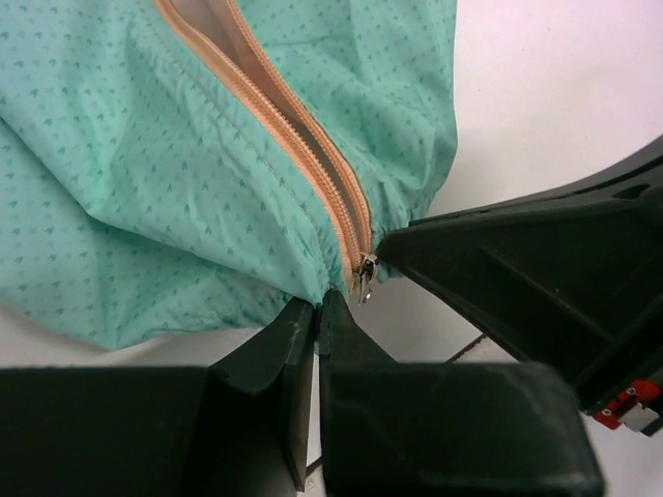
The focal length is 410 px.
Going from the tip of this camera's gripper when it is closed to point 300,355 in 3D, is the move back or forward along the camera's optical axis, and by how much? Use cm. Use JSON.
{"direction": "back", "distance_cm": 6.1}

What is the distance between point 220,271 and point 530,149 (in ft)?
0.753

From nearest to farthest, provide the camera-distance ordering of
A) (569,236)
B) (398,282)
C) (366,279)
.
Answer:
(569,236) < (366,279) < (398,282)

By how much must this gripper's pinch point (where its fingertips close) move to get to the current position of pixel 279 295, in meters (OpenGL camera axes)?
(-0.011, 0.001, 0.011)

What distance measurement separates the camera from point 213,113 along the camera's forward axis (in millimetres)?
135

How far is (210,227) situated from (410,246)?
6.8 cm

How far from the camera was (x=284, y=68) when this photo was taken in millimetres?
170

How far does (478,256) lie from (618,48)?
31.3 centimetres

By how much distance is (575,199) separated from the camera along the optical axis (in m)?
0.126

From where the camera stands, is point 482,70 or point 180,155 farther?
point 482,70

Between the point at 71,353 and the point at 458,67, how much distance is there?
249mm

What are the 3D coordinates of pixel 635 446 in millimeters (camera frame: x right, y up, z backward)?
(250, -160, -321)

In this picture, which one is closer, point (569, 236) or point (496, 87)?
point (569, 236)

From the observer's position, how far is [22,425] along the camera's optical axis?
0.106ft

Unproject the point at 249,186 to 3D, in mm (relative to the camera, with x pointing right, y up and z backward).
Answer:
(-25, 20, -127)

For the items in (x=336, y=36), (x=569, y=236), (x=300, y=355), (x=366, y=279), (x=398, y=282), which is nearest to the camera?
(x=300, y=355)

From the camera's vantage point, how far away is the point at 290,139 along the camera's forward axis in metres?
0.138

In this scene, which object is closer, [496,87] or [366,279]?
[366,279]

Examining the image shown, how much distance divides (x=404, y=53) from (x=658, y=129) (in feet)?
0.989

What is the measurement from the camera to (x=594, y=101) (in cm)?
30.6

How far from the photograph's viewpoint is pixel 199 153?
0.431ft

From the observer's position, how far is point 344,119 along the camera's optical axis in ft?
0.561

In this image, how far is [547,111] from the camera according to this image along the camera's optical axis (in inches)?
11.01

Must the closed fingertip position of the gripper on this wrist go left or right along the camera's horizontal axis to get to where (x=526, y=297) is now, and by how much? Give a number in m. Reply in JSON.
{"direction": "right", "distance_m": 0.069}

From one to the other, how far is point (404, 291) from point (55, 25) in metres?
0.191

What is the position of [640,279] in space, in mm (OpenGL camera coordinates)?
(90, -8, -114)

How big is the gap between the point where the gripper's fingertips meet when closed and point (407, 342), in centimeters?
9.6
